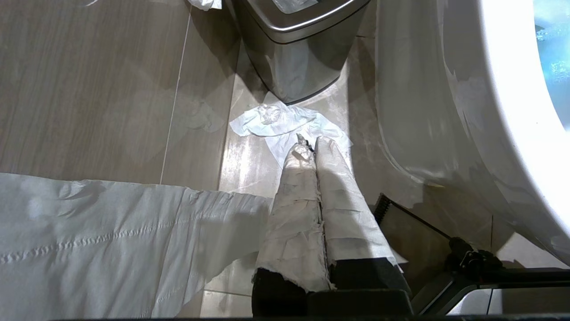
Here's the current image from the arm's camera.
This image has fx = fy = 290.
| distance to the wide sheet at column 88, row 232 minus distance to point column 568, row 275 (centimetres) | -28.2 |
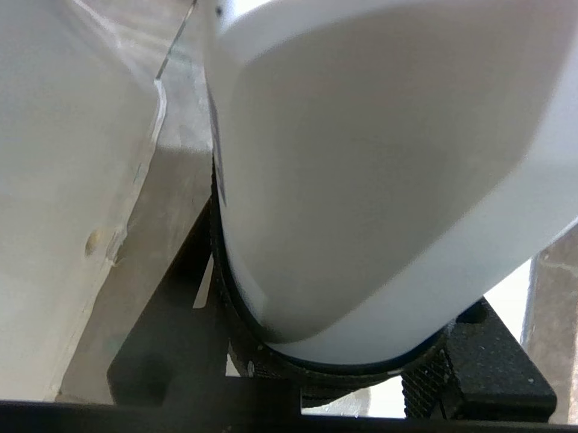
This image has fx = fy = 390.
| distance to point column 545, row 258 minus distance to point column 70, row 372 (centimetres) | 4.0 |
